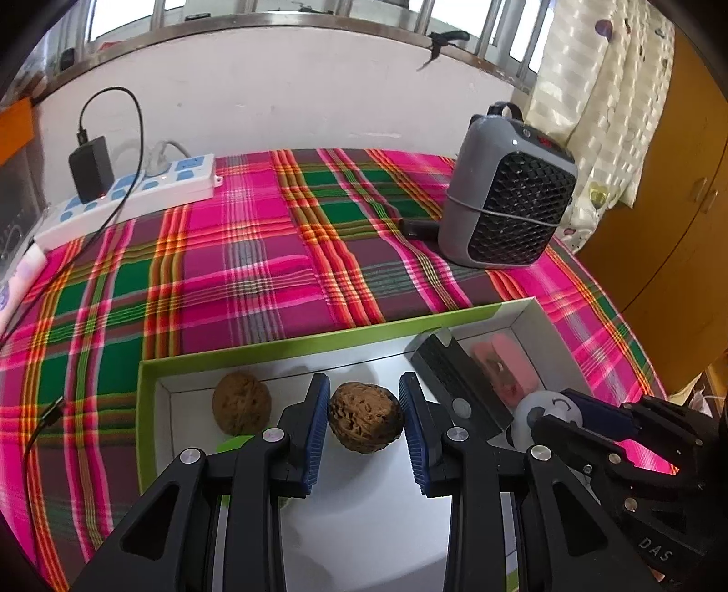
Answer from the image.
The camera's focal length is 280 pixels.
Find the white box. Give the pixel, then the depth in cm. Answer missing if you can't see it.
(314, 346), 12.9 cm

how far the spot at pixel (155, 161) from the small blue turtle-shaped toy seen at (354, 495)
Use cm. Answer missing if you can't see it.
missing

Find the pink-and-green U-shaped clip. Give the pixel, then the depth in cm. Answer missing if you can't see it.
missing

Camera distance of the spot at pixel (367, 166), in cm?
33.9 cm, roughly.

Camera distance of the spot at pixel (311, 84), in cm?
31.4 cm from the camera.

